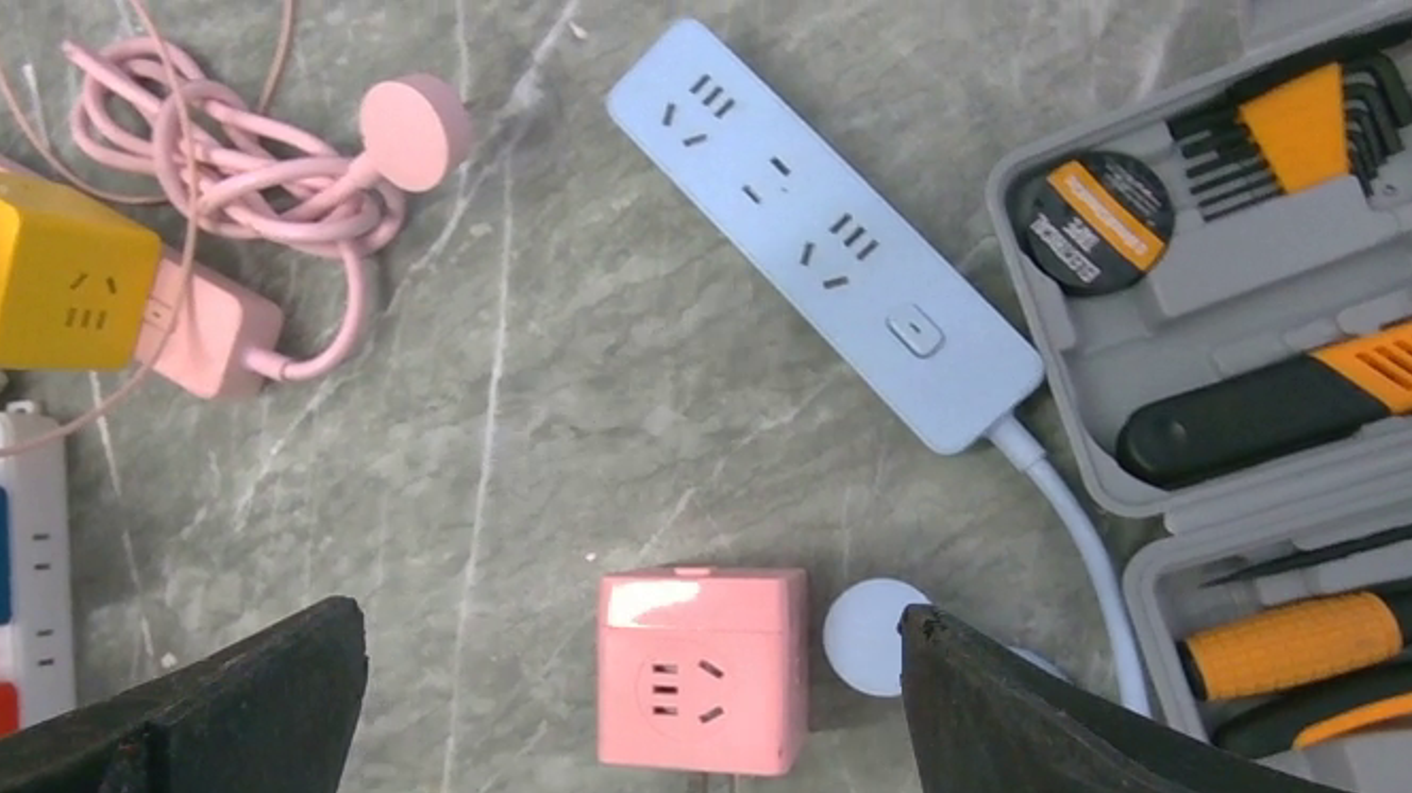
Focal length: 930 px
depth check: the pink cube adapter at (700, 626) vs the yellow cube adapter at (66, 251), which is farther -> yellow cube adapter
I'm about to grab the pink cube adapter at (700, 626). How wide is it? Measure in centimetres. Number only. -> 6.3
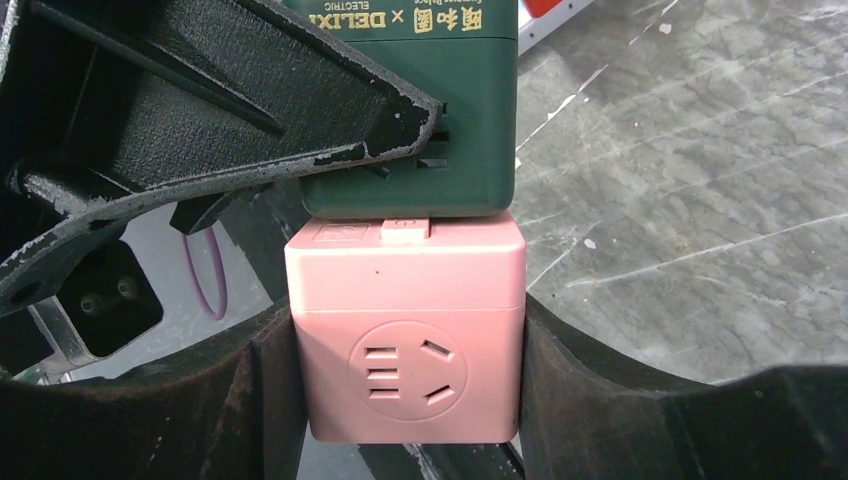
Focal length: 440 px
I'm about to grab the pink power strip. How wide is it? Measure in centimetres. Number only. -> 5.6
